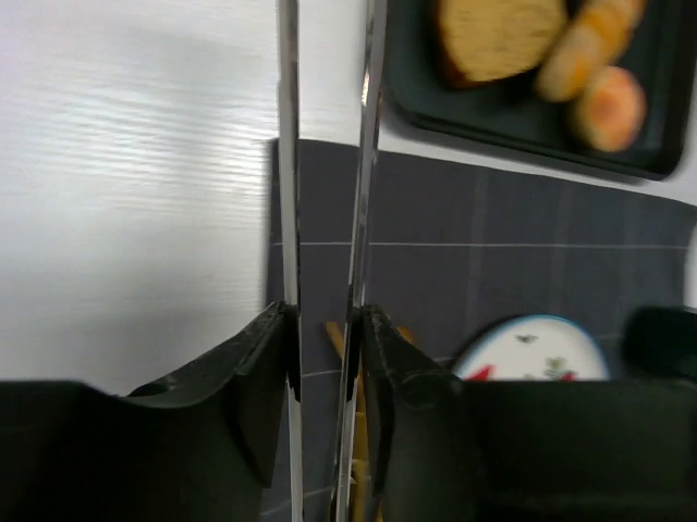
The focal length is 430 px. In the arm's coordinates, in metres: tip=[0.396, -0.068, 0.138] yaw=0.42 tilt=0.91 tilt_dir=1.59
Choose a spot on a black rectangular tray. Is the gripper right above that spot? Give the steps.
Black rectangular tray: at (499, 113)
Where the gripper would land: (241, 280)
Offset right in the image ≈ 0.200 m
Offset up in the image ≈ 0.122 m
Image right, in the arm's axes = (cos(yaw), sin(yaw)) = (cos(0.42), sin(0.42)) = (0.913, 0.408)
Image up, in the arm's axes = (-sin(yaw), cos(yaw)) = (-0.408, 0.913)
Move = offset right * image right + offset up * image up = 0.200 * (0.913, 0.408) + 0.122 * (-0.408, 0.913) = (0.133, 0.193) m
Goal = tip + move = (0.396, -0.068) + (0.133, 0.193) = (0.529, 0.125) m
Length of the move = sqrt(0.133^2 + 0.193^2) = 0.234 m
Lined up (within 0.02 m)? 0.234 >= 0.02, so no
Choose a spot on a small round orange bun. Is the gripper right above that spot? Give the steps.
Small round orange bun: at (608, 114)
Where the gripper would land: (241, 280)
Offset right in the image ≈ 0.283 m
Offset up in the image ≈ 0.123 m
Image right, in the arm's axes = (cos(yaw), sin(yaw)) = (cos(0.42), sin(0.42)) = (0.913, 0.408)
Image up, in the arm's axes = (-sin(yaw), cos(yaw)) = (-0.408, 0.913)
Move = offset right * image right + offset up * image up = 0.283 * (0.913, 0.408) + 0.123 * (-0.408, 0.913) = (0.208, 0.228) m
Goal = tip + move = (0.396, -0.068) + (0.208, 0.228) = (0.604, 0.160) m
Length of the move = sqrt(0.208^2 + 0.228^2) = 0.309 m
Lined up (within 0.02 m)? 0.309 >= 0.02, so no
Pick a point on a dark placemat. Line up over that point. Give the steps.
Dark placemat: at (477, 247)
Where the gripper would land: (241, 280)
Offset right in the image ≈ 0.184 m
Offset up in the image ≈ 0.017 m
Image right, in the arm's axes = (cos(yaw), sin(yaw)) = (cos(0.42), sin(0.42)) = (0.913, 0.408)
Image up, in the arm's axes = (-sin(yaw), cos(yaw)) = (-0.408, 0.913)
Move = offset right * image right + offset up * image up = 0.184 * (0.913, 0.408) + 0.017 * (-0.408, 0.913) = (0.161, 0.091) m
Goal = tip + move = (0.396, -0.068) + (0.161, 0.091) = (0.557, 0.023) m
Length of the move = sqrt(0.161^2 + 0.091^2) = 0.185 m
Already lined up (within 0.02 m)? 0.185 >= 0.02, so no
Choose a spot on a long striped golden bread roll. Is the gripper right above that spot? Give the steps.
Long striped golden bread roll: at (596, 38)
Where the gripper would land: (241, 280)
Offset right in the image ≈ 0.232 m
Offset up in the image ≈ 0.164 m
Image right, in the arm's axes = (cos(yaw), sin(yaw)) = (cos(0.42), sin(0.42)) = (0.913, 0.408)
Image up, in the arm's axes = (-sin(yaw), cos(yaw)) = (-0.408, 0.913)
Move = offset right * image right + offset up * image up = 0.232 * (0.913, 0.408) + 0.164 * (-0.408, 0.913) = (0.145, 0.244) m
Goal = tip + move = (0.396, -0.068) + (0.145, 0.244) = (0.541, 0.176) m
Length of the move = sqrt(0.145^2 + 0.244^2) = 0.284 m
Lined up (within 0.02 m)? 0.284 >= 0.02, so no
